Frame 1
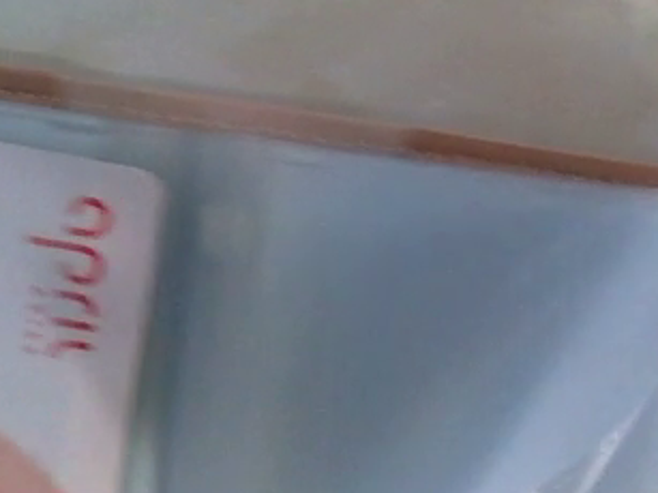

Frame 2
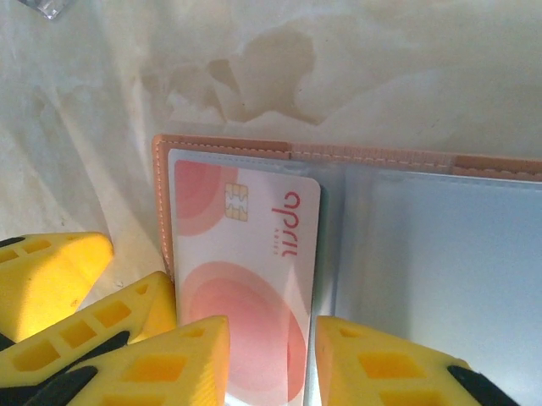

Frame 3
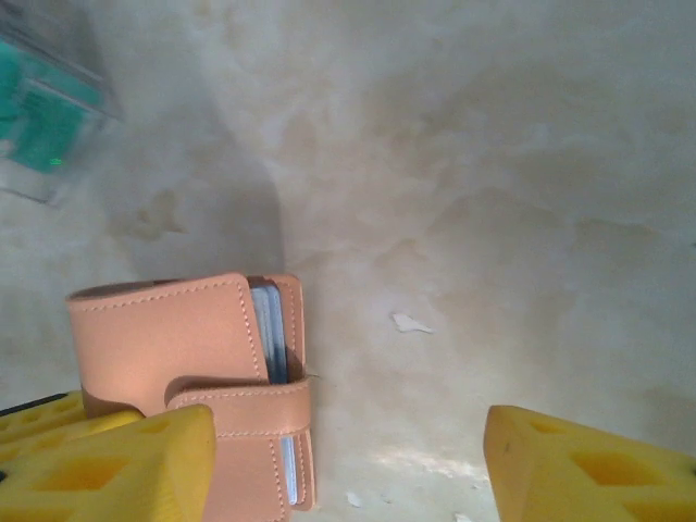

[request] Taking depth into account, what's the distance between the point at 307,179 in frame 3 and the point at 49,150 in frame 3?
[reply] 21.4 cm
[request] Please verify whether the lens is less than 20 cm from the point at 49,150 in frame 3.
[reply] nope
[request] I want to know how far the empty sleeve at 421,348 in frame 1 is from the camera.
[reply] 10.5 cm
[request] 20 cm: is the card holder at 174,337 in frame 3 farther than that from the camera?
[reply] nope
